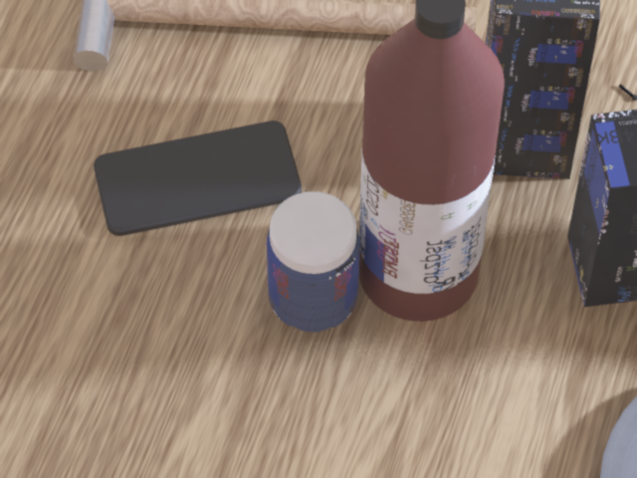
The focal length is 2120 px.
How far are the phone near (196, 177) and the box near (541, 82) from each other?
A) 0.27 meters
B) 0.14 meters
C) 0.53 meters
A
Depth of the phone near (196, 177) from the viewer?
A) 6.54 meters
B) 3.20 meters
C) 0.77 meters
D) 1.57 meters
D
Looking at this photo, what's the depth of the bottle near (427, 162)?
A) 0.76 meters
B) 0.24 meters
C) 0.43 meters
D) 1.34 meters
D
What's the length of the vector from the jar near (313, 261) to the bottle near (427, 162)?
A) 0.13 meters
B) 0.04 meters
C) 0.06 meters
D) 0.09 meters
A
